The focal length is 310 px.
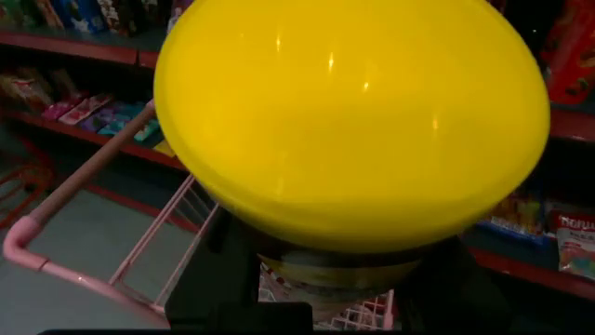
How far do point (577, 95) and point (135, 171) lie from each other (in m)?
1.712

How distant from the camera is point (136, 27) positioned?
905 mm

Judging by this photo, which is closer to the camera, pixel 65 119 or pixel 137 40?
pixel 137 40

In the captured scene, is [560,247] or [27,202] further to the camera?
[27,202]

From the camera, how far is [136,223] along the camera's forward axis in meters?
1.519

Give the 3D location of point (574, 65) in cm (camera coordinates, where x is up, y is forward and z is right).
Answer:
(15.7, 44.9, 41.1)

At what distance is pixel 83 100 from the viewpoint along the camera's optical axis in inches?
53.72

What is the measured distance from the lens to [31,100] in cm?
134.8

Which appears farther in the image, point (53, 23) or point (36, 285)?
point (36, 285)

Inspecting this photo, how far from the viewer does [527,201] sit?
31.44 inches

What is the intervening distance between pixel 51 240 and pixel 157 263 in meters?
0.622

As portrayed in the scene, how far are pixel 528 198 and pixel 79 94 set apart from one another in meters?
1.774

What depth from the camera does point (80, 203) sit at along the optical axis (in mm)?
1639

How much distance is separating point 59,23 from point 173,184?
773 mm

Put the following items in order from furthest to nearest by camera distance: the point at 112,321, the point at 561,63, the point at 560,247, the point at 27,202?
the point at 27,202
the point at 112,321
the point at 560,247
the point at 561,63

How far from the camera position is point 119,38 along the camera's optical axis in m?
0.886

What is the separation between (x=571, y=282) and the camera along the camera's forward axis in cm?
70.1

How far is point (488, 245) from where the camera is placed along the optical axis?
0.765 m

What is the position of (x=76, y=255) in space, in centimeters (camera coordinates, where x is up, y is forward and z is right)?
(-40.1, 145.1, -105.0)

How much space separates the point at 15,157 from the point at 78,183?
6.444ft

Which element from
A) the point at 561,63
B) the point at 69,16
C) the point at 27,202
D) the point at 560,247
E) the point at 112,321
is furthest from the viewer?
the point at 27,202

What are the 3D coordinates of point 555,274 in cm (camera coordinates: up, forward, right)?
(-23.9, 70.8, 60.6)

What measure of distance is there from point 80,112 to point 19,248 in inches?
43.25
